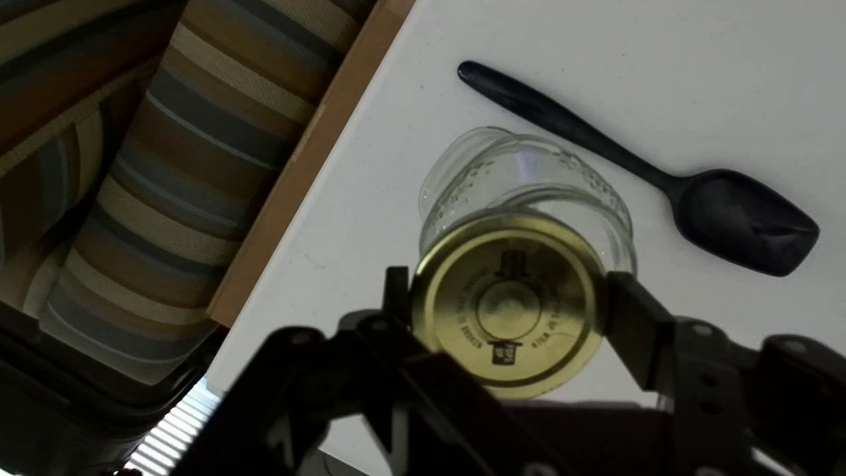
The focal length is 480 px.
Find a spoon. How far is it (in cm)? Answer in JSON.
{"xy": [691, 194], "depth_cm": 31.9}
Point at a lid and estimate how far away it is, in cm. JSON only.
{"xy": [509, 310], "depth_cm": 15.4}
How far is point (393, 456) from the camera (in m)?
0.107
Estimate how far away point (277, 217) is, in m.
0.367
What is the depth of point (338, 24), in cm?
35.4
